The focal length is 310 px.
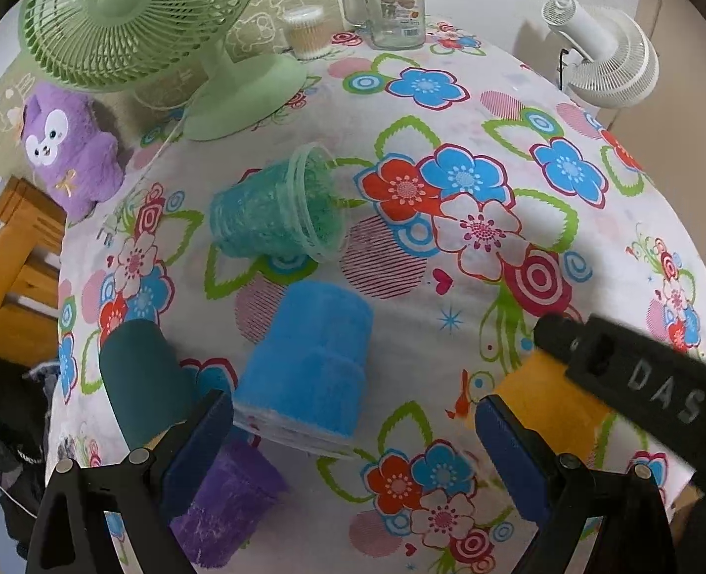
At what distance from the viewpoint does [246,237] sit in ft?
0.599

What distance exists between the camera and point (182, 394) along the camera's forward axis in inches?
6.46

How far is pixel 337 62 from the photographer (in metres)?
0.319

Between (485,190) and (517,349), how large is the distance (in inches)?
4.93

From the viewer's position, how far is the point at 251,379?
13.0 cm

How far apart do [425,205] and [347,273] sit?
0.079m

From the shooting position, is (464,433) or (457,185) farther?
(457,185)

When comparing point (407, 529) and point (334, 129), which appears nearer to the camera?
point (407, 529)

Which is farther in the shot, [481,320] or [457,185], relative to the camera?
[457,185]

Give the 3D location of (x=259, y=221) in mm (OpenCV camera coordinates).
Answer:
(-55, -39, 172)

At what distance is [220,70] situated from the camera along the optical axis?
0.871 feet

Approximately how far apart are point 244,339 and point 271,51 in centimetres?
43.2

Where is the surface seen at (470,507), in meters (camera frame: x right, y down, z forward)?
(0.075, 0.136, 0.142)

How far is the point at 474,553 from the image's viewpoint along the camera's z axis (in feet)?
0.421

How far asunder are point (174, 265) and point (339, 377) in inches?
7.77

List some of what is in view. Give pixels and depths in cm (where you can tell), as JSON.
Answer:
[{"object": "glass jar mug", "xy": [389, 6]}, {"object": "cotton swab tub", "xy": [307, 30]}, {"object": "dark green cup", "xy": [144, 382], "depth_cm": 15.4}, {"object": "blue cup", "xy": [310, 357], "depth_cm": 13.5}, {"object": "purple cup", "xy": [231, 506], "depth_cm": 11.8}, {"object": "green fan", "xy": [151, 26]}]

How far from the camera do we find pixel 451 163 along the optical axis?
23.1 cm

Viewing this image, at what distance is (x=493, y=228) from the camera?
0.672ft
